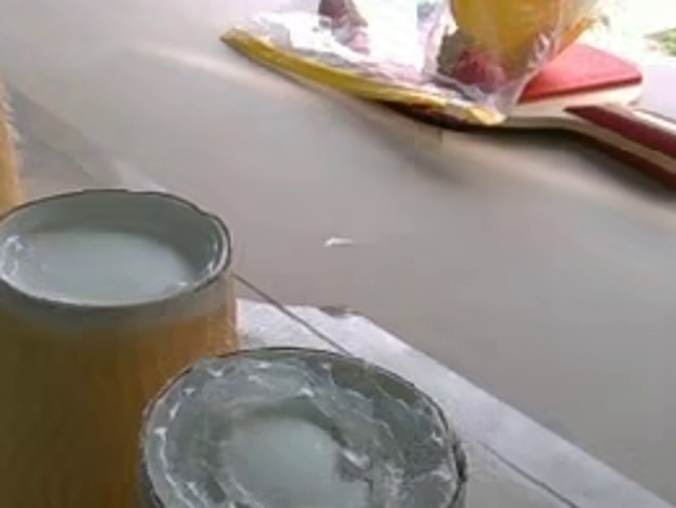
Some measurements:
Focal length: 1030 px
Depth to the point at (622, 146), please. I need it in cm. ~51.4 centimeters
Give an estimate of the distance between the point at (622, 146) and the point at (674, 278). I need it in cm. ~12.3 centimeters
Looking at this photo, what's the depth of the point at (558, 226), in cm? ~44.4 centimeters
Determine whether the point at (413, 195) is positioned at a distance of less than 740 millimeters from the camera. Yes
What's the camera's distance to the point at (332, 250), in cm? ~41.1 centimeters
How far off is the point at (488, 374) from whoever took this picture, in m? ~0.336 meters
